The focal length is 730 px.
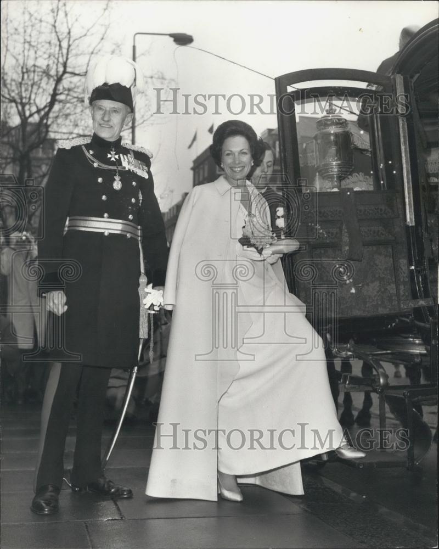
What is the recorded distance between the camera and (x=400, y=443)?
17.6 feet

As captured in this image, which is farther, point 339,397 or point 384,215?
point 339,397

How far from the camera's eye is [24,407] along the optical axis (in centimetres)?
802

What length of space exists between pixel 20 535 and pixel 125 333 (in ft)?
3.84

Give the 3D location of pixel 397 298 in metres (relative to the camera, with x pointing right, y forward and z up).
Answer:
(1.20, 4.94, -0.16)

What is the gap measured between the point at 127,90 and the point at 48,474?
1975 millimetres

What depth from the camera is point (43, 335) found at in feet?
12.2

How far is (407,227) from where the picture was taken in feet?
16.0

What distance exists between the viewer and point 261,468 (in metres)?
3.81

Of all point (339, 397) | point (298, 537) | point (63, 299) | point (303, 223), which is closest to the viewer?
point (298, 537)

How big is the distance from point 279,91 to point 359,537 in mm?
2936

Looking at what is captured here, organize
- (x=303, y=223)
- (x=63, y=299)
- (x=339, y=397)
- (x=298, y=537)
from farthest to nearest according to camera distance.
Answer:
(x=339, y=397), (x=303, y=223), (x=63, y=299), (x=298, y=537)

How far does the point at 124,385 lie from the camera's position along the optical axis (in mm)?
6828

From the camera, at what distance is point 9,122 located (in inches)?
336

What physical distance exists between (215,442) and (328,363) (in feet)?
4.62

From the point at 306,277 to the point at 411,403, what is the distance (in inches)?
41.8

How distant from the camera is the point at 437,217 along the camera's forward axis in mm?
5133

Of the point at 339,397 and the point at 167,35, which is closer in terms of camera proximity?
the point at 167,35

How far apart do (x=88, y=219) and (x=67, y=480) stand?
140cm

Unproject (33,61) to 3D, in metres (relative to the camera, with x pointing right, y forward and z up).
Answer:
(-1.98, 7.80, 2.27)

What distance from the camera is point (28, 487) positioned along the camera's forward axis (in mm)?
4016

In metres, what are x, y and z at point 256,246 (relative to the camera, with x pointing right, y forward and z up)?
(0.20, 4.01, 0.15)

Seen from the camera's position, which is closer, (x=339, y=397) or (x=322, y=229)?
(x=322, y=229)
